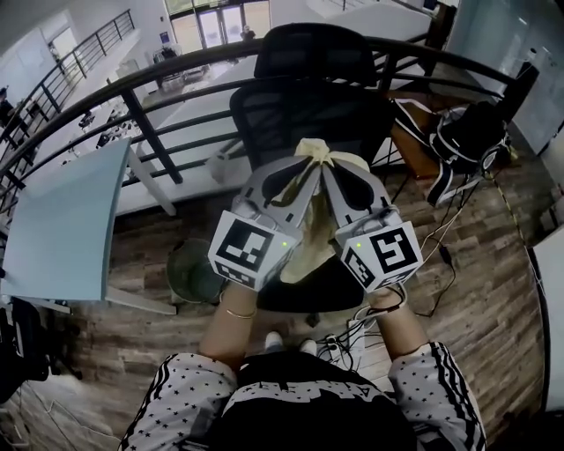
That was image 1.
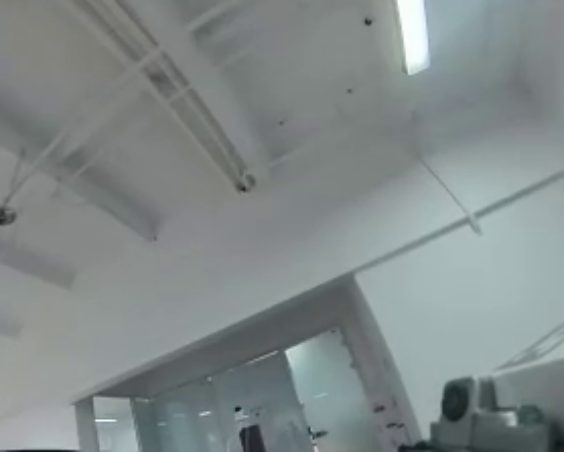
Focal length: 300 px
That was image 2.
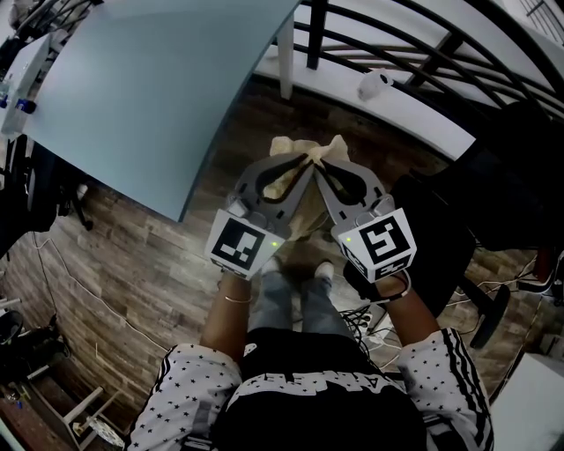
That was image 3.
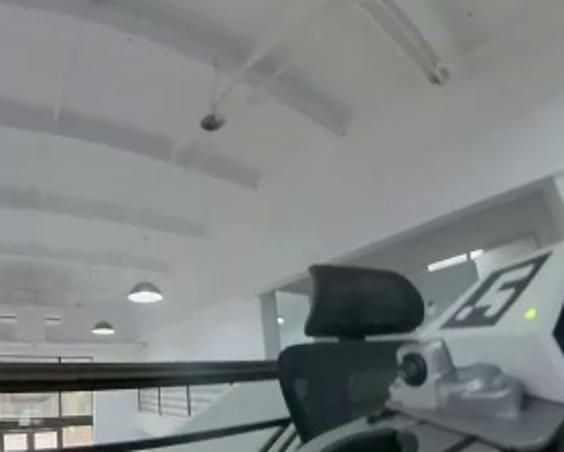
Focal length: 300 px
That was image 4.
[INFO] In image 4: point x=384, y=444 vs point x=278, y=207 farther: point x=278, y=207
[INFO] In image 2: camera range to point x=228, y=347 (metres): 4.1
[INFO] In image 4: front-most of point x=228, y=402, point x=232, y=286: point x=228, y=402
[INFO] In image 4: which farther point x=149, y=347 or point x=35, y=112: point x=149, y=347
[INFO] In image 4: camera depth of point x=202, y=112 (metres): 3.4
